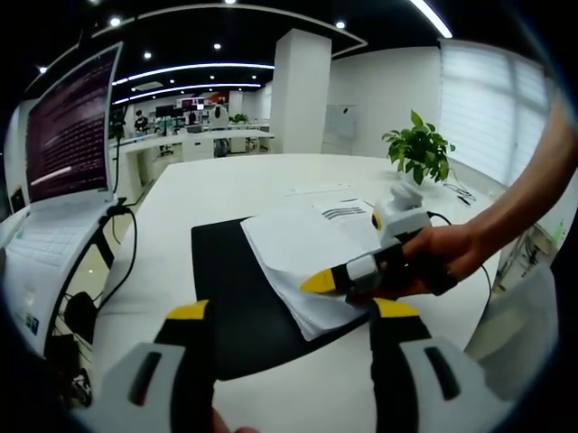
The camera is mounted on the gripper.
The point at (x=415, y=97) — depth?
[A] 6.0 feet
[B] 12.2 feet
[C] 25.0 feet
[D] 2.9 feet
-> [A]
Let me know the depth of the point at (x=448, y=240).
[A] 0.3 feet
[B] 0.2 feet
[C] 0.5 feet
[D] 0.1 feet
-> [C]
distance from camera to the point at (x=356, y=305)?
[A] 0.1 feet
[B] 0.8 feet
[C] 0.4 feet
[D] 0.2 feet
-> [B]
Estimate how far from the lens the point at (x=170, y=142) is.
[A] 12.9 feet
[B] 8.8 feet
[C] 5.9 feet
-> [C]
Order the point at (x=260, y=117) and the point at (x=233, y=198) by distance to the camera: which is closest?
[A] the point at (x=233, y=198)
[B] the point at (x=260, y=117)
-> [A]
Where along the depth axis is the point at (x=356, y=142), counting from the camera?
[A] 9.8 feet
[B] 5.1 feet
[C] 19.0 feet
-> [A]
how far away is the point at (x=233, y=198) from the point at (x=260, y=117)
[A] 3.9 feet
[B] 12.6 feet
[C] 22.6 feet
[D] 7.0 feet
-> [C]
